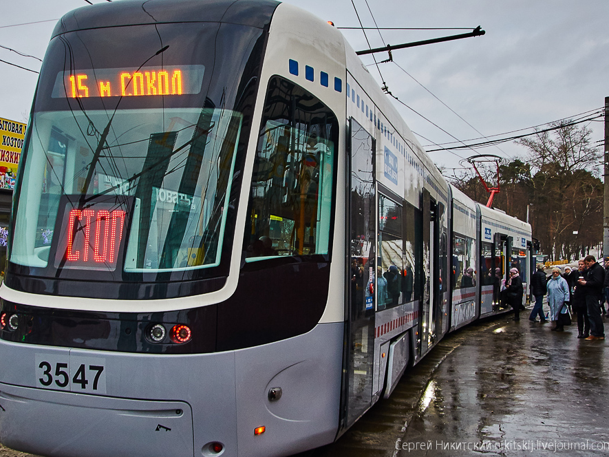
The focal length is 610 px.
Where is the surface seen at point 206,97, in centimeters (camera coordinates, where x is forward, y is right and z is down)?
(361, -59, -78)

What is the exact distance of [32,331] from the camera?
3526mm

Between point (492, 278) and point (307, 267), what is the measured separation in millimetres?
13546

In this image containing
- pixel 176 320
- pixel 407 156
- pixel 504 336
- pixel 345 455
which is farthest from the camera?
pixel 504 336

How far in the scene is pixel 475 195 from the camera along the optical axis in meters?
49.7

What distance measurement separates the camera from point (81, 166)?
365 cm

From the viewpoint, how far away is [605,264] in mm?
18753

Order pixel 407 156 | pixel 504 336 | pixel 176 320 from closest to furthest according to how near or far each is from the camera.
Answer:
pixel 176 320
pixel 407 156
pixel 504 336

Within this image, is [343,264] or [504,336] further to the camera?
[504,336]

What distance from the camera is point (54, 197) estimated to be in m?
3.68

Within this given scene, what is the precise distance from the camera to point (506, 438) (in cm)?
545

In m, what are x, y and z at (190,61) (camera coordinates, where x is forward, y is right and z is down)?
(3.69, -0.69, -1.01)

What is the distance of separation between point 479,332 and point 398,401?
7741 mm

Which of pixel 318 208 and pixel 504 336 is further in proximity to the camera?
pixel 504 336

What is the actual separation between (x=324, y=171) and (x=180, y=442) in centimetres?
195

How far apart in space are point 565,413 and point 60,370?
513 cm

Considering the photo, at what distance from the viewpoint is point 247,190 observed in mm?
3585

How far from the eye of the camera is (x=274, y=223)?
3751 mm

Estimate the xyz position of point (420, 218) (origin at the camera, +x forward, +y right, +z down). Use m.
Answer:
(7.65, 1.45, -0.12)

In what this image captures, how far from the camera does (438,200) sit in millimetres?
9462

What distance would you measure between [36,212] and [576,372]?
771 cm

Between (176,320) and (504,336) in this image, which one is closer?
(176,320)

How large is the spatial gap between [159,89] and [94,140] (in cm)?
51
